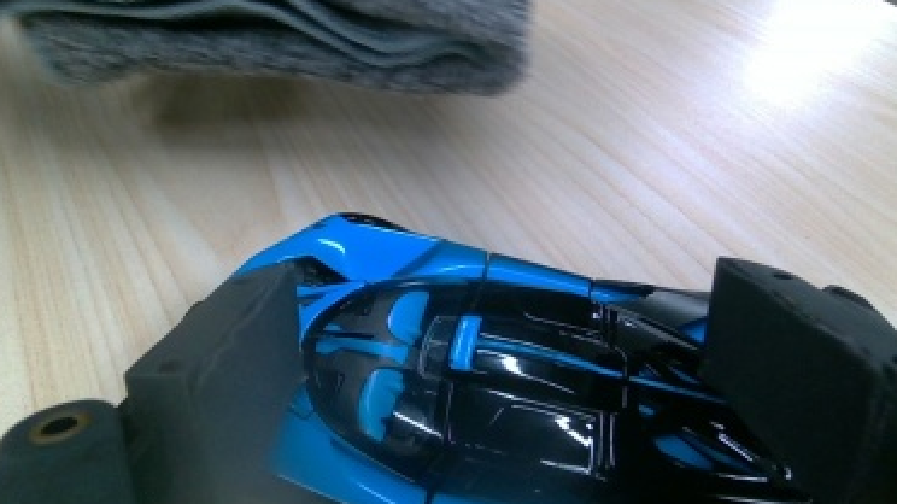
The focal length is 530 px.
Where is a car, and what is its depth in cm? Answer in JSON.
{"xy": [488, 379], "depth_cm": 9.4}
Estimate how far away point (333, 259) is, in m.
0.12
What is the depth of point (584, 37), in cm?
23.6
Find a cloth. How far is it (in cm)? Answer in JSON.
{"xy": [271, 18], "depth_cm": 13.8}
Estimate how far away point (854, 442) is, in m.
0.06
